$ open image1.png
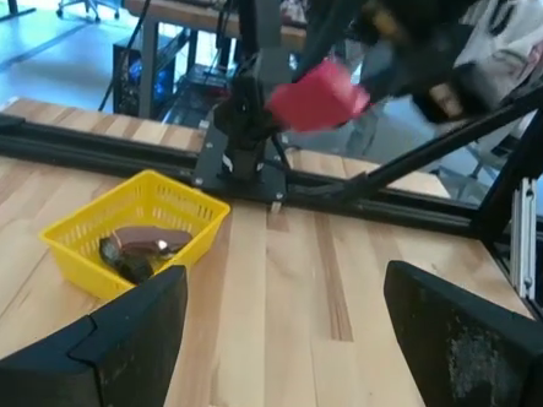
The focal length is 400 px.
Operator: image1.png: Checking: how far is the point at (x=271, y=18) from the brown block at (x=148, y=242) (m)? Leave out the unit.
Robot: 0.286
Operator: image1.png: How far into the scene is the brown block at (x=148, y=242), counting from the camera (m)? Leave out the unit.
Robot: 0.382
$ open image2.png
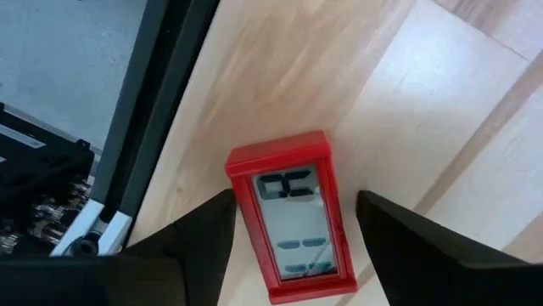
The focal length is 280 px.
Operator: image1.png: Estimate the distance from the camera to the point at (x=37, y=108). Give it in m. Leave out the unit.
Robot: 0.632
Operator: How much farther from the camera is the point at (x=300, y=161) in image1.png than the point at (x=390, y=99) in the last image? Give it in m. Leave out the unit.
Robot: 0.593
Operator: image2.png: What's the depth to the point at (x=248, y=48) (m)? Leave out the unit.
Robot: 0.082
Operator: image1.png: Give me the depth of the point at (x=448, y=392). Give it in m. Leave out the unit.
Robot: 0.079
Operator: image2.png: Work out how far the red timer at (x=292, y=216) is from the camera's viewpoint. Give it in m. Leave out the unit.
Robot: 0.090
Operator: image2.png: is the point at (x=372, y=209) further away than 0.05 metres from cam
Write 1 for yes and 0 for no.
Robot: 1
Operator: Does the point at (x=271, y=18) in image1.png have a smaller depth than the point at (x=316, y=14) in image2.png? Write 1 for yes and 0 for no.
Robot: 0
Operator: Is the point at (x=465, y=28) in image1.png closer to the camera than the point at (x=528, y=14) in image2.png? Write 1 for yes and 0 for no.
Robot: 0
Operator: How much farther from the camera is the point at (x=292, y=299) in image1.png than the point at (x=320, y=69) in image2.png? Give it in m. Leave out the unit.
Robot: 0.329
